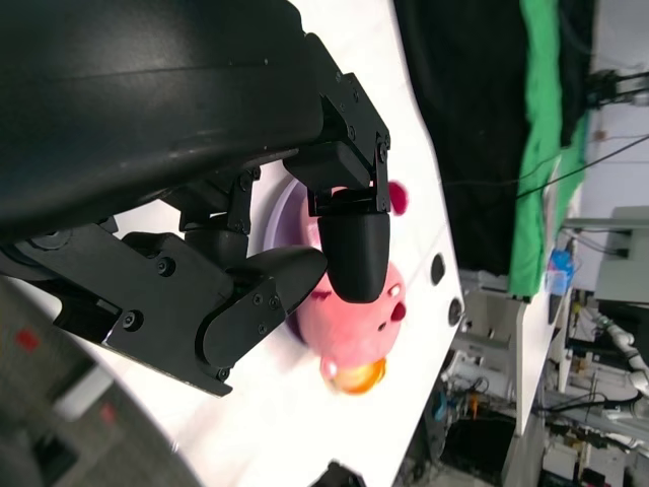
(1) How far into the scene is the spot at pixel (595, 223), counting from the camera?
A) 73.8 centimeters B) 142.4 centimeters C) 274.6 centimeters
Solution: B) 142.4 centimeters
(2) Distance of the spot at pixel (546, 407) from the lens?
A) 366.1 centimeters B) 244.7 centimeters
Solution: B) 244.7 centimeters
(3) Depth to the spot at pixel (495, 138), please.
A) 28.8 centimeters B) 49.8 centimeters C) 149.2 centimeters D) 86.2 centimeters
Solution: D) 86.2 centimeters
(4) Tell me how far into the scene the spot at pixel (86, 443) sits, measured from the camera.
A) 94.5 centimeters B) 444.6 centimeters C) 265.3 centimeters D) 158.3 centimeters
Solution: A) 94.5 centimeters
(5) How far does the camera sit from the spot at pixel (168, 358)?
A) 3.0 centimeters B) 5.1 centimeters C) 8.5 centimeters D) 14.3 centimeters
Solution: C) 8.5 centimeters
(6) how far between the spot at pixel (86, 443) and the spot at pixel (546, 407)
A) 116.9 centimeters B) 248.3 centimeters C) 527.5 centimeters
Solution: B) 248.3 centimeters
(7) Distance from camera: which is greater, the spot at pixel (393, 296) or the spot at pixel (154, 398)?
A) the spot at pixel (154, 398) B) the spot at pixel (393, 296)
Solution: B) the spot at pixel (393, 296)
